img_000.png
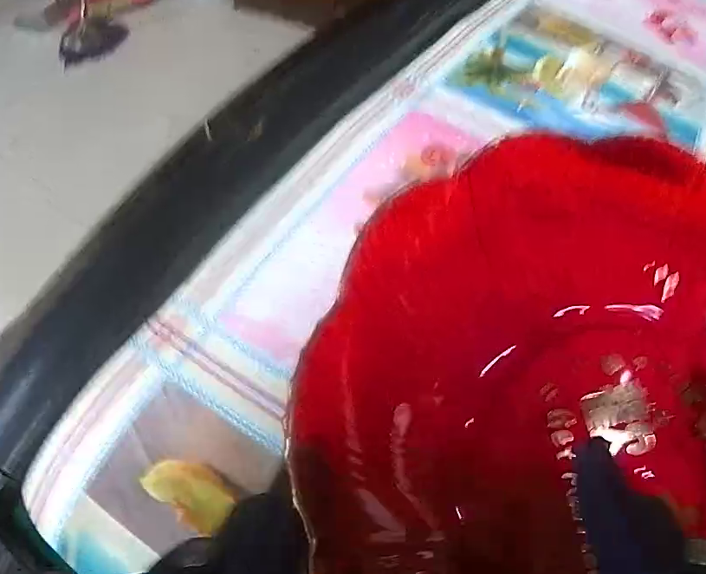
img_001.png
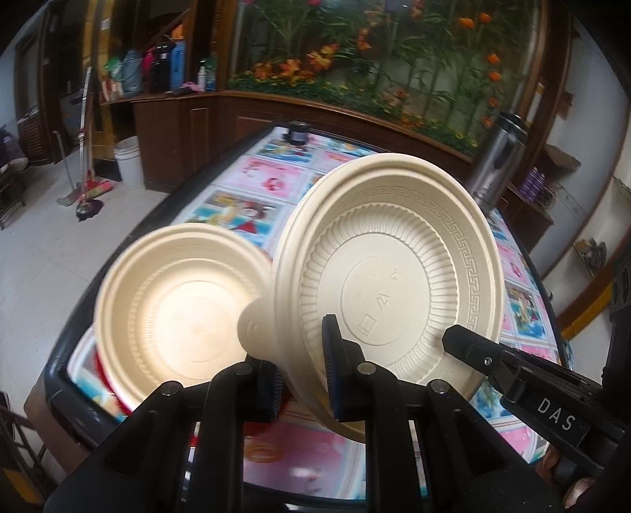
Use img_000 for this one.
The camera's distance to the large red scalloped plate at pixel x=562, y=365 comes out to 0.156 metres.
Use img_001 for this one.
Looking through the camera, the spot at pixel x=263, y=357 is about 0.089 metres away.
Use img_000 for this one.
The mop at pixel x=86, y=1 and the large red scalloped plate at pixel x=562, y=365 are 2.024 metres apart.
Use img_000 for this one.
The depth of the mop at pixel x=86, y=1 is 1.541 metres.
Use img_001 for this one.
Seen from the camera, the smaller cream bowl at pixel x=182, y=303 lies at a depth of 0.189 metres.
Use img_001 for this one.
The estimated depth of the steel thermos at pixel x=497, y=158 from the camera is 0.418 metres.
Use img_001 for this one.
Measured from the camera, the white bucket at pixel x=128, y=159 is 1.371 metres away.
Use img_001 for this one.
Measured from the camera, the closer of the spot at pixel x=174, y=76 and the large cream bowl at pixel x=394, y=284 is the large cream bowl at pixel x=394, y=284.
